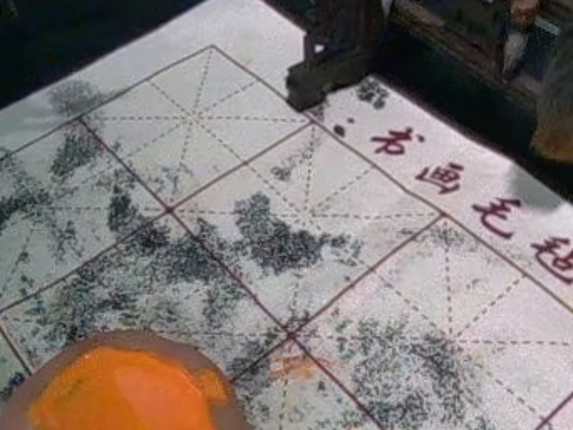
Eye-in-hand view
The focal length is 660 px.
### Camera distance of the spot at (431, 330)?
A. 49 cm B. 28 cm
B. 28 cm

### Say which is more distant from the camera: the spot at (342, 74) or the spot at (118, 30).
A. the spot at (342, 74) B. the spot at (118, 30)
B. the spot at (118, 30)

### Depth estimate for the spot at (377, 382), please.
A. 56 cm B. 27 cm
B. 27 cm

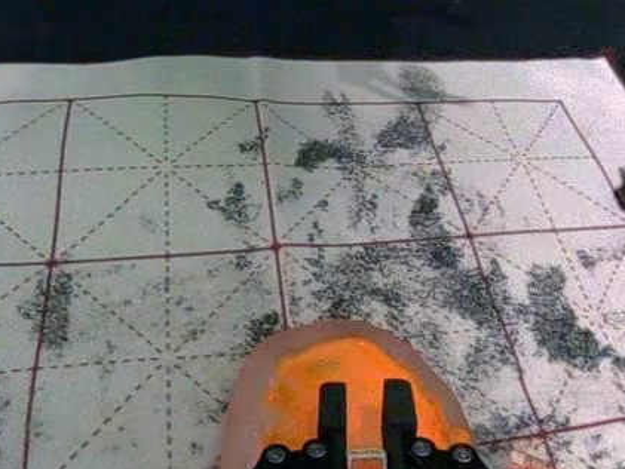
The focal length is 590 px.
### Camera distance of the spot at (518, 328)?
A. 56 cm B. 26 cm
B. 26 cm

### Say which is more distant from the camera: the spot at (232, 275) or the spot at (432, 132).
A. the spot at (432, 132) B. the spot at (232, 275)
A. the spot at (432, 132)

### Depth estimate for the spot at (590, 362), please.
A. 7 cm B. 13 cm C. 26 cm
C. 26 cm

